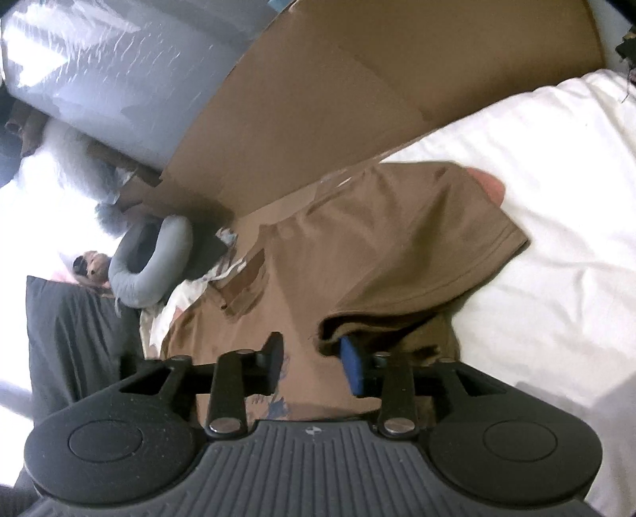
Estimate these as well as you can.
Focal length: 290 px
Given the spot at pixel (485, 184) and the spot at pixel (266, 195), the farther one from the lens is the spot at pixel (266, 195).
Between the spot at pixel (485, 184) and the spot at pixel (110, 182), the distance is 69 centimetres.
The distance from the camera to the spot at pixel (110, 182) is 53 centimetres.
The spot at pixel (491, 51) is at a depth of 16 centimetres.
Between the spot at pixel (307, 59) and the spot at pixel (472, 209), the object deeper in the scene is the spot at pixel (307, 59).
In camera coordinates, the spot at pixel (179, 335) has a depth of 53 centimetres.
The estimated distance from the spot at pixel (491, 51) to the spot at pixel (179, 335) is 64 centimetres.
